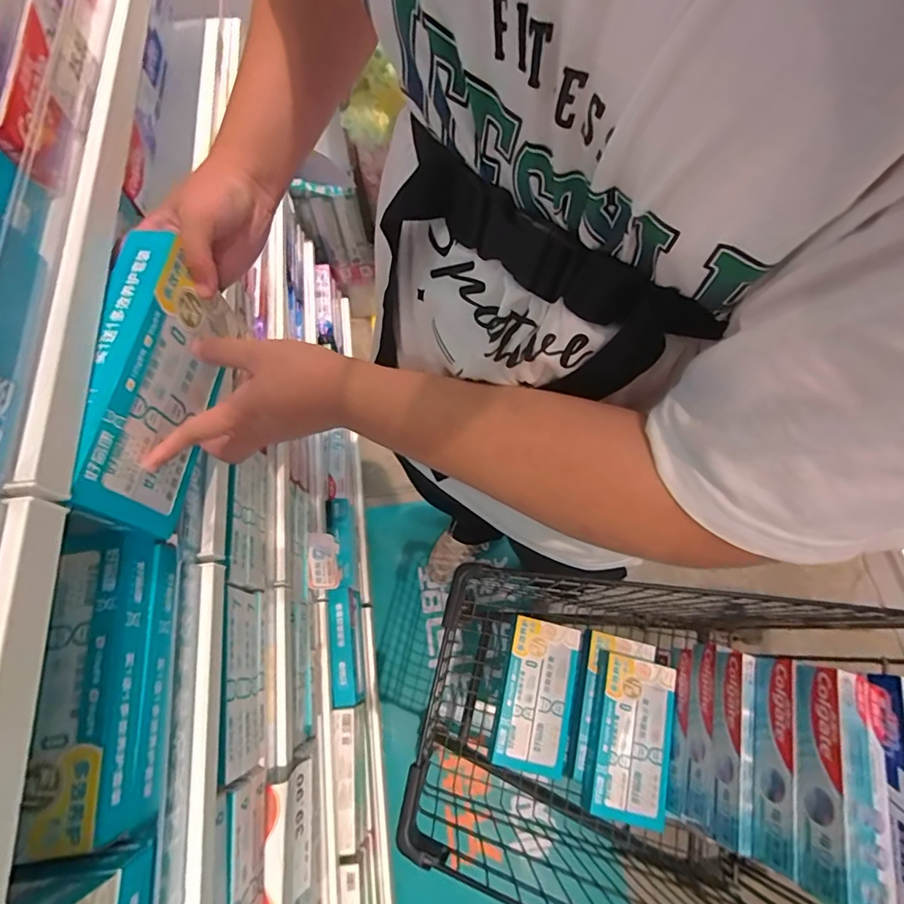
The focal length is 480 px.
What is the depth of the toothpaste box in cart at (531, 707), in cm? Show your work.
Edges: (550, 622), (525, 772)
True span ≈ 24.8 cm
Span in the image = √((550 − 525)² + (772 − 622)²) = 152 px
Depth = focal length × true span / span in the image = 480 × 24.8 / 152 = 78.3 cm
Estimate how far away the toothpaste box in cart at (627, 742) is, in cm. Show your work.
Edges: (638, 659), (626, 823)
True span ≈ 25.2 cm
Span in the image = √((638 − 626)² + (823 − 659)²) = 164 px
Depth = focal length × true span / span in the image = 480 × 25.2 / 164 = 73.8 cm
